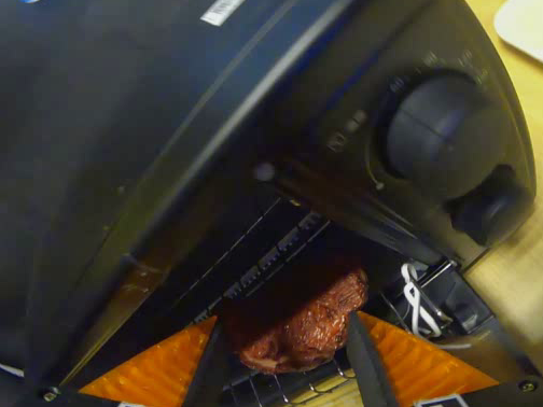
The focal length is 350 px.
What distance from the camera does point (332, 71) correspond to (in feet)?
0.234

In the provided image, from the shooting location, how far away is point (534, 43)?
17.4 centimetres

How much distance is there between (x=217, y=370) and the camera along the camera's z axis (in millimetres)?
116

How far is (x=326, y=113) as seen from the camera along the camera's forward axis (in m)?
0.078

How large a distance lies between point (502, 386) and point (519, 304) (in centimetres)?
12.2

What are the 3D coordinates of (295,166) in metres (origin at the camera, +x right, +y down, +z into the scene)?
(0.006, -0.010, 0.086)

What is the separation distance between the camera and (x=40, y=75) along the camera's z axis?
0.320 m

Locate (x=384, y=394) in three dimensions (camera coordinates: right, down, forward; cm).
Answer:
(3.3, 6.5, 8.5)

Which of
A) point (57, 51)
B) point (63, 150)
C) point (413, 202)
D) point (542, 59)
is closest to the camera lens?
point (413, 202)

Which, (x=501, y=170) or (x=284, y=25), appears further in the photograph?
(x=501, y=170)

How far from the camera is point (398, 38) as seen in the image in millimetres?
69

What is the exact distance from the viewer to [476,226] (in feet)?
0.396

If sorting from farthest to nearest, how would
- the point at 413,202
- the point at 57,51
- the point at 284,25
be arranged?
the point at 57,51 → the point at 413,202 → the point at 284,25

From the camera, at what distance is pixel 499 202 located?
0.114 meters

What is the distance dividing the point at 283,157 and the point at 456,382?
0.093 metres

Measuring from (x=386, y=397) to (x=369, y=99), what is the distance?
0.309 ft

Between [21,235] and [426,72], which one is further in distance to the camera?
[21,235]

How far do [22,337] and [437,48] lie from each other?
0.642 m

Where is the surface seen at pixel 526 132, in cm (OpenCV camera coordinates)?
(10.9, -3.2, 11.7)

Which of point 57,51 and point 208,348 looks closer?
point 208,348

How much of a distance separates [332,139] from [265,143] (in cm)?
1.7

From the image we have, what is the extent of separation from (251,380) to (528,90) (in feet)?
0.990

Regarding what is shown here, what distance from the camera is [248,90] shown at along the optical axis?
75 mm
